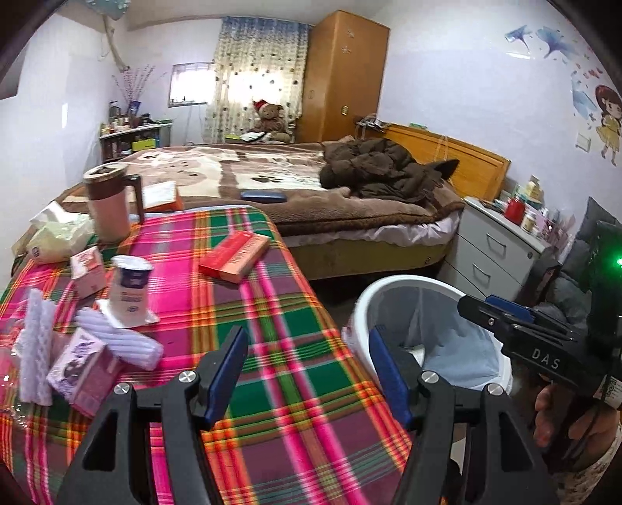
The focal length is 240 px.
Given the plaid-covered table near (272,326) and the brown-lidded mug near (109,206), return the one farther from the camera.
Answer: The brown-lidded mug
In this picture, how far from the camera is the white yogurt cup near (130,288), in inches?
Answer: 7.1 inches
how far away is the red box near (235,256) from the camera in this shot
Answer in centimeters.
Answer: 30.7 centimeters
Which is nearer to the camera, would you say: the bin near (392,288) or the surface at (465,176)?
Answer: The bin near (392,288)
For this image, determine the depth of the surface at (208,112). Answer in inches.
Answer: 76.8 inches
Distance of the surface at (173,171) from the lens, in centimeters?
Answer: 89.6 centimeters
